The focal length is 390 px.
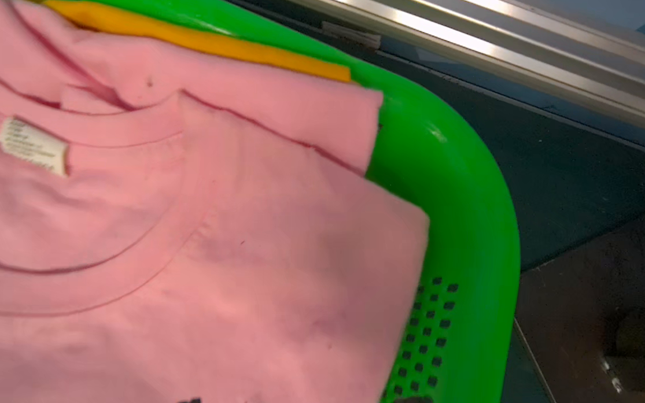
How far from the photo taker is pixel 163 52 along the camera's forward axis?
0.166 meters

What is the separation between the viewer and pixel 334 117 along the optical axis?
174 mm

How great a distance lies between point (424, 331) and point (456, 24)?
17.8 centimetres

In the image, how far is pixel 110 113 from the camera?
6.77 inches

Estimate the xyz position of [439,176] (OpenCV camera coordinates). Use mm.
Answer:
(54, -11, 188)

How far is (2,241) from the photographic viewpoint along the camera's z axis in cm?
16.0

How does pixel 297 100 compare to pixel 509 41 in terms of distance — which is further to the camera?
pixel 509 41

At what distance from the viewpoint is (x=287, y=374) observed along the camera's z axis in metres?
0.164

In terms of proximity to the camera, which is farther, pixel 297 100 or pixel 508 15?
pixel 508 15

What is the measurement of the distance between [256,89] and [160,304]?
0.322 ft

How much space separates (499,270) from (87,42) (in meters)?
0.200

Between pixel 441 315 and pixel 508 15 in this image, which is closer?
pixel 441 315

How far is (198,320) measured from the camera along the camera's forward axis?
0.165 meters

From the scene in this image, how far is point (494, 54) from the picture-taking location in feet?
0.855

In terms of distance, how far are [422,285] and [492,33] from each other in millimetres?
161

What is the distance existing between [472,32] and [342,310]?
186mm

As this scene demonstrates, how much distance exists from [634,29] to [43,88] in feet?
1.117

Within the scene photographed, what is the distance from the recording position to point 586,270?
0.282 meters

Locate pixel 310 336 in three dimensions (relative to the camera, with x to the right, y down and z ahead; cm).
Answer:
(-0.6, 5.5, 16.8)

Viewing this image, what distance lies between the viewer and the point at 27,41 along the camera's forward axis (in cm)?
16.5

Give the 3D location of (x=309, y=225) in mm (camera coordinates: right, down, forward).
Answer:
(-6, 10, 174)
